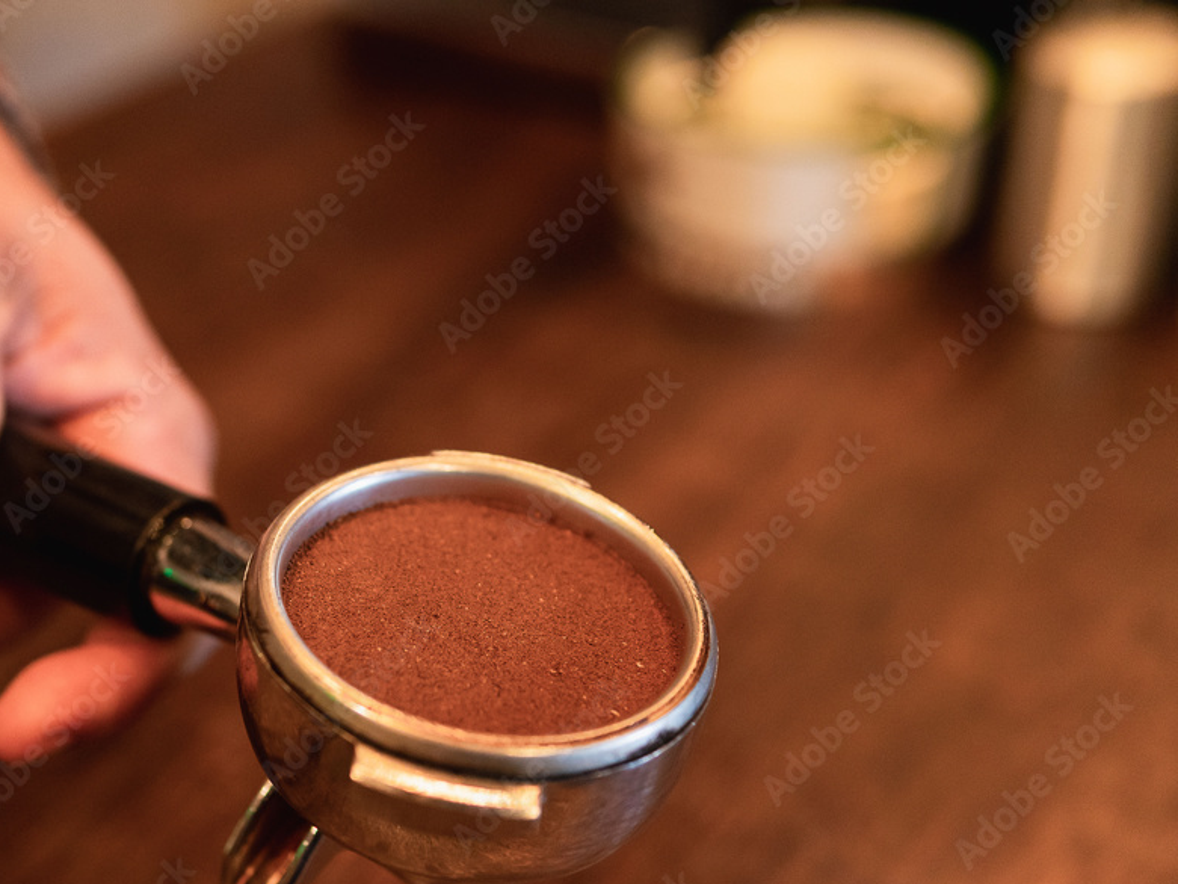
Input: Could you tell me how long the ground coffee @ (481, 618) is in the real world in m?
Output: around 0.060 meters
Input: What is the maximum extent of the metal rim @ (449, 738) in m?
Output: around 0.067 meters
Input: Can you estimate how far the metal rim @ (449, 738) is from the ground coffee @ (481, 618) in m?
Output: around 0.032 meters
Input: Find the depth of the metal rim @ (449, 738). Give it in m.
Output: around 0.228 meters
